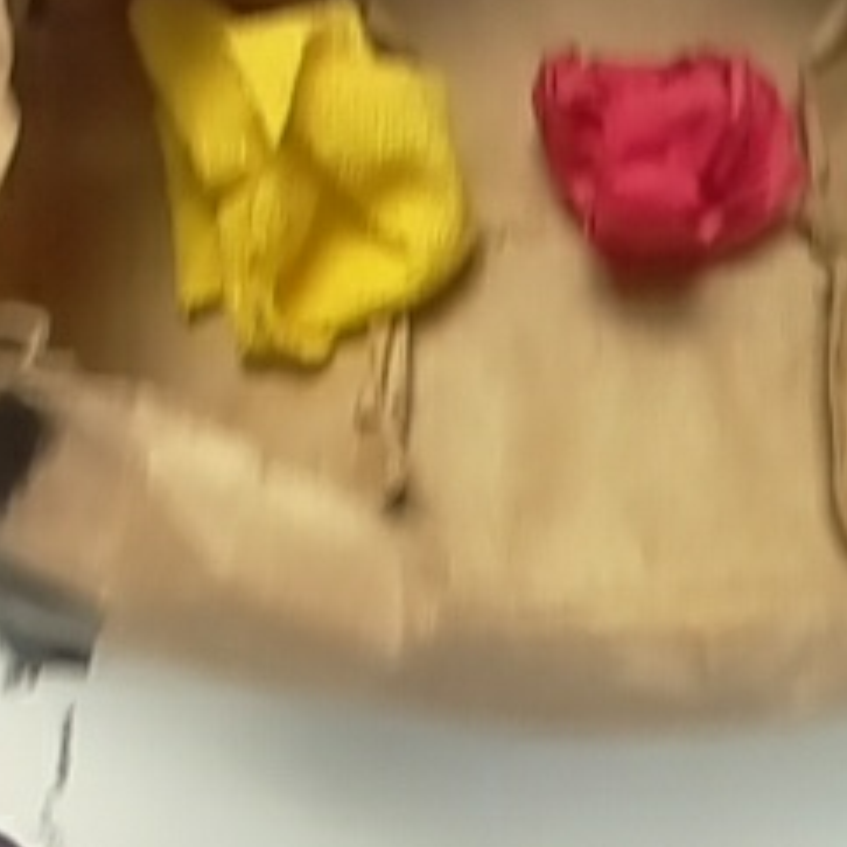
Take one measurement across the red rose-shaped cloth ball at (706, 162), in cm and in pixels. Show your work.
Real span ≈ 5.9 cm
Endpoints: (547, 162), (803, 162)
Apparent span = 803 - 547 = 256 px
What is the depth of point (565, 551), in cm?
26.7
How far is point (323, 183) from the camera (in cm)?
24.5
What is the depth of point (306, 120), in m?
0.233
